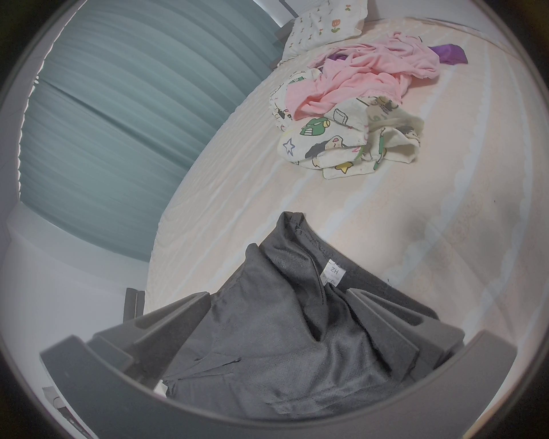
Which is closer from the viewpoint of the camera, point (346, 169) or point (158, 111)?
point (346, 169)

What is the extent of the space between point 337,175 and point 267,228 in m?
0.118

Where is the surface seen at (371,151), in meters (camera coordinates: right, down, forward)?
(0.103, -0.072, 0.131)

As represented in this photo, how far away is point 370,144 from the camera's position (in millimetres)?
130

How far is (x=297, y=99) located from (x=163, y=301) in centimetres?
68.5

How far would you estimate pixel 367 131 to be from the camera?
0.114 meters

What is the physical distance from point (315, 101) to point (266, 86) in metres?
0.711

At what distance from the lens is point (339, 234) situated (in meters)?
0.142

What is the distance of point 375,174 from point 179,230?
0.626 metres

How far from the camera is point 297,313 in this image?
0.125m

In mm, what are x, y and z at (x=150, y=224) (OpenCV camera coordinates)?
(-1572, 57, 1542)

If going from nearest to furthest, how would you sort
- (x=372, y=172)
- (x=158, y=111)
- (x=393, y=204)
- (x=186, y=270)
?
(x=393, y=204) → (x=372, y=172) → (x=186, y=270) → (x=158, y=111)

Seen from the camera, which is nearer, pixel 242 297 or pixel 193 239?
pixel 242 297

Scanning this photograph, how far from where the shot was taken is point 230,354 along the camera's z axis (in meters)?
0.154

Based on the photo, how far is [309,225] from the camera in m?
0.168

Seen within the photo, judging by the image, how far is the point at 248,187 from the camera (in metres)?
0.288

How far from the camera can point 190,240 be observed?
1.314ft

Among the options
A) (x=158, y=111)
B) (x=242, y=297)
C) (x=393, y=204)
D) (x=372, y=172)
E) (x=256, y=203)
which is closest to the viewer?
(x=393, y=204)

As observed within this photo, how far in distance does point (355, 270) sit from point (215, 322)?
214mm

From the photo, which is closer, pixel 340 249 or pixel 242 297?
pixel 340 249

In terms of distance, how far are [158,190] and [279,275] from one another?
5.739ft

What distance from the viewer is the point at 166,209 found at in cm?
112.1

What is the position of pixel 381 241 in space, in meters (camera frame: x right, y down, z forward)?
(0.095, 0.020, 0.114)
